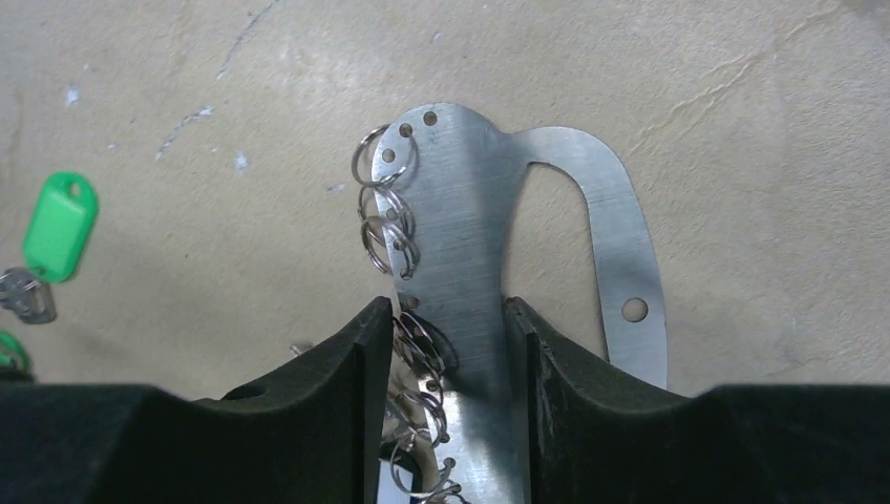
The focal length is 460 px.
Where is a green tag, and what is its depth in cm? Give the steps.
Position in the image: (66, 209)
Edge pixels: (32, 216), (87, 237)
Apparent size = √((87 - 32)² + (237 - 216)²) = 59 px
Real size ≈ 2.3 cm
Distance from the camera = focal length · real size / apparent size = 460 · 2.3 / 59 = 17.9 cm
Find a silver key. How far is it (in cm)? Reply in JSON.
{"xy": [26, 298], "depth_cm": 18.9}
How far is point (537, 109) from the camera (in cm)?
14.0
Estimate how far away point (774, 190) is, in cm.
13.3
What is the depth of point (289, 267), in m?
0.166
